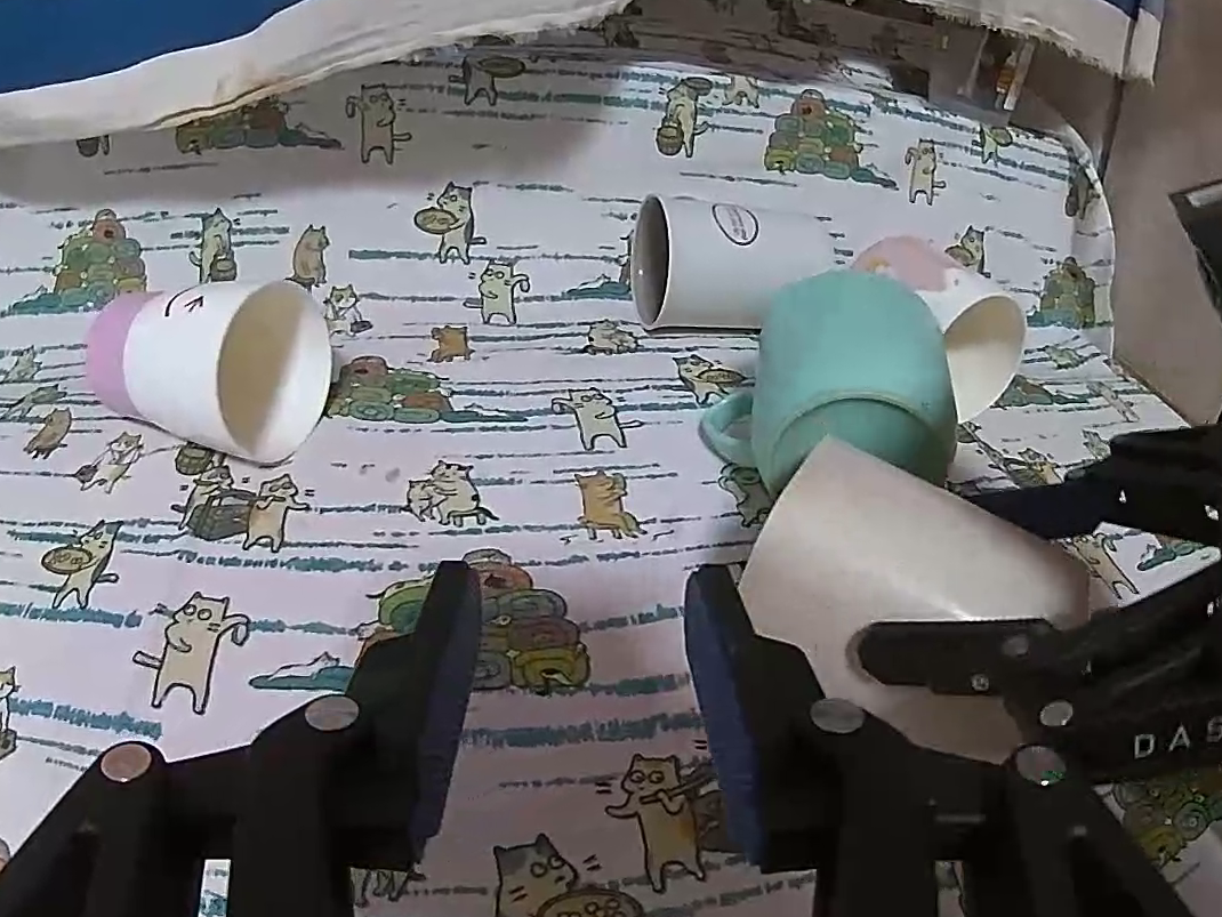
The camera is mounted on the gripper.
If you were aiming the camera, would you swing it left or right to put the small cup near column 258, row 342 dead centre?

Left

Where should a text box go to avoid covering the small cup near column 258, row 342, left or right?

Right

